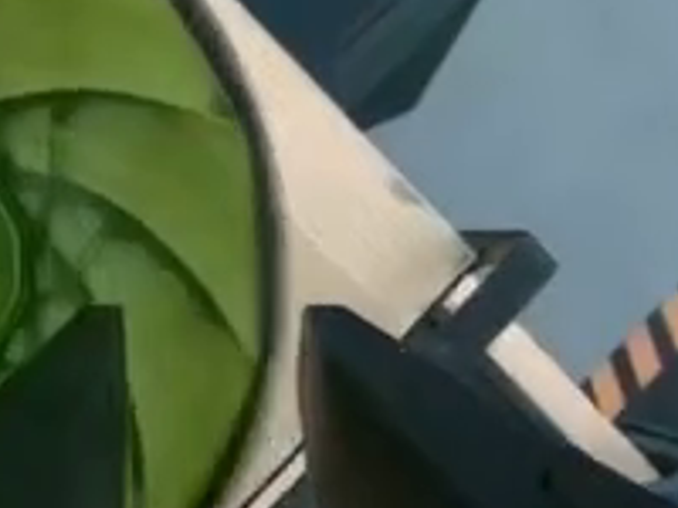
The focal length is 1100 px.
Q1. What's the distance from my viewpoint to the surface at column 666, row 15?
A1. About 57.8 in.

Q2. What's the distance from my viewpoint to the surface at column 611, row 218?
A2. About 56.6 in.

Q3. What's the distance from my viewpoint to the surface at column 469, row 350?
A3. About 10.1 in.

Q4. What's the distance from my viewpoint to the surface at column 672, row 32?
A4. About 57.9 in.

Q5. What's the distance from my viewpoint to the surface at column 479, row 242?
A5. About 10.9 in.

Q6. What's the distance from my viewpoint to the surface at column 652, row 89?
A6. About 57.4 in.

